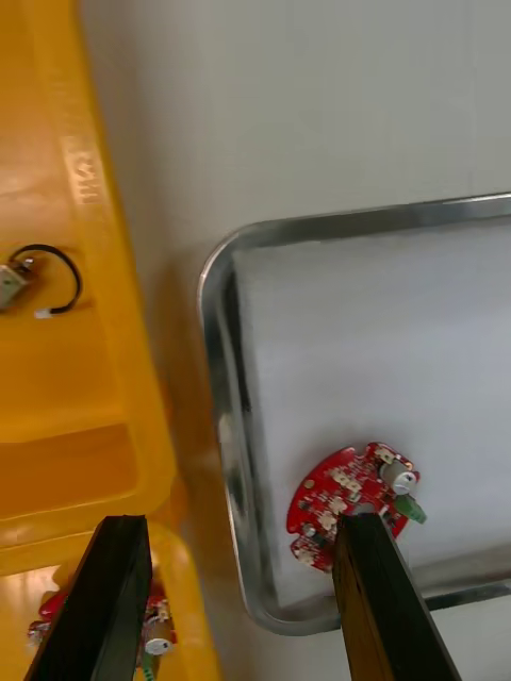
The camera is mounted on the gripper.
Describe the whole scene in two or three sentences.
A shiny metal tray holding a red circuit board sits on a pale surface. To its left are yellow-orange plastic bins, one with a small part on a black cable and another with more red circuit board pieces. Two dark gripper fingers reach in from the bottom edge.
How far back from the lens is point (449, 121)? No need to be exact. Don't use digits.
Twenty-three centimetres.
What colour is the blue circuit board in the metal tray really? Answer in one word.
Red
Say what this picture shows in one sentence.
A gripper's view of a metal tray with a red circuit board in it, next to yellow-orange plastic bins containing electronic parts.
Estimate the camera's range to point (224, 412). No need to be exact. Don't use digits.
Twenty-two centimetres.
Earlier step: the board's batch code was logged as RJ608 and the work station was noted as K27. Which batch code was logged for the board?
The batch code logged was RJ608.
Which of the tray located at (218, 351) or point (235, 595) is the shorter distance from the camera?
The tray located at (218, 351).
